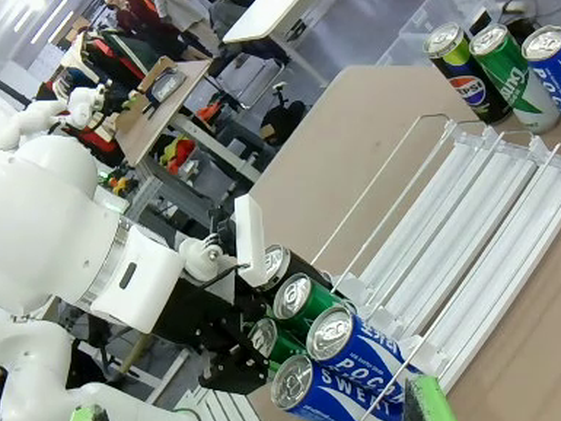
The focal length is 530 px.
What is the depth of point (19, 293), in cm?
38.7
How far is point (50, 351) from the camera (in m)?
0.853
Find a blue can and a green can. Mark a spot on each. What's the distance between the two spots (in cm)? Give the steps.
Blue can: pixel (347, 347), depth: about 43.4 cm
Green can: pixel (302, 299), depth: about 50.7 cm
Gap in the image plane: about 5.0 cm
Depth gap = 50.7 - 43.4 = 7.3 cm
Distance = sqrt(gap in the image plane^2 + depth gap^2) = sqrt(5.0^2 + 7.3^2) = 8.8 cm
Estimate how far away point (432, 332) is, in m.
0.542
